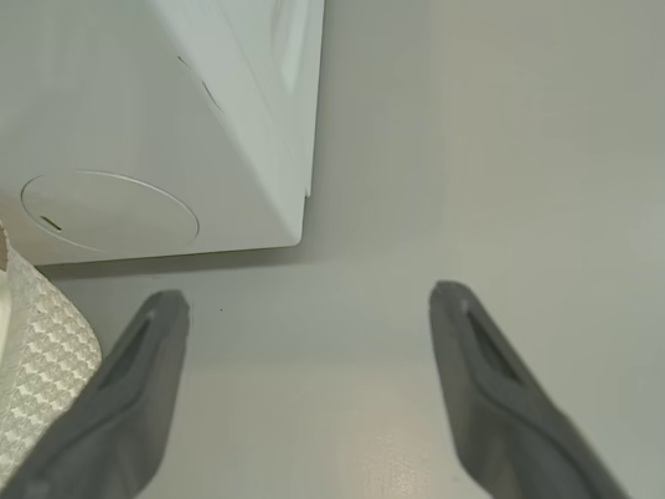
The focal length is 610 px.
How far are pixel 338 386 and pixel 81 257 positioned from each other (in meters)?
0.20

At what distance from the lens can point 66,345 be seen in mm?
365

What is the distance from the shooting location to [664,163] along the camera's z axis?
403 millimetres

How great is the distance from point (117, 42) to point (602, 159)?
1.043ft

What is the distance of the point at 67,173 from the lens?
332mm

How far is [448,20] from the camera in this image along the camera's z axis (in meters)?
0.51

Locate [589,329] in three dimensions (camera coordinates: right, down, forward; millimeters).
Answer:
(149, 46, 365)

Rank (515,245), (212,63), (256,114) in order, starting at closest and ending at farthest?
(212,63) → (256,114) → (515,245)

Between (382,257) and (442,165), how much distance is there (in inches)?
3.24

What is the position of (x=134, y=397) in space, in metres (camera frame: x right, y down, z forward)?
(-0.027, 0.020, 0.081)

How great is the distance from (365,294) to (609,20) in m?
0.28

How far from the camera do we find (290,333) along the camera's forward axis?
407mm

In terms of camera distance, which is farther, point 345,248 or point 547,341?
point 345,248

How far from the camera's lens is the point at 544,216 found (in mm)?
404

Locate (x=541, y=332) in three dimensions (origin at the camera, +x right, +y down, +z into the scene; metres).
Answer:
(0.123, 0.049, 0.370)

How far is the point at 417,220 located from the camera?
42.5cm

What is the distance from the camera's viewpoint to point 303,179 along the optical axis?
0.41 metres

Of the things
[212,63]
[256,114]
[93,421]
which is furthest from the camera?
[256,114]

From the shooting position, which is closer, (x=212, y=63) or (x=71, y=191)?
(x=212, y=63)

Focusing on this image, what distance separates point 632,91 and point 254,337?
1.029 feet

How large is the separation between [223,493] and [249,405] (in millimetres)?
53

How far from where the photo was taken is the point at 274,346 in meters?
0.40

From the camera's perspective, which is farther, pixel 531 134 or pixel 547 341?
pixel 531 134
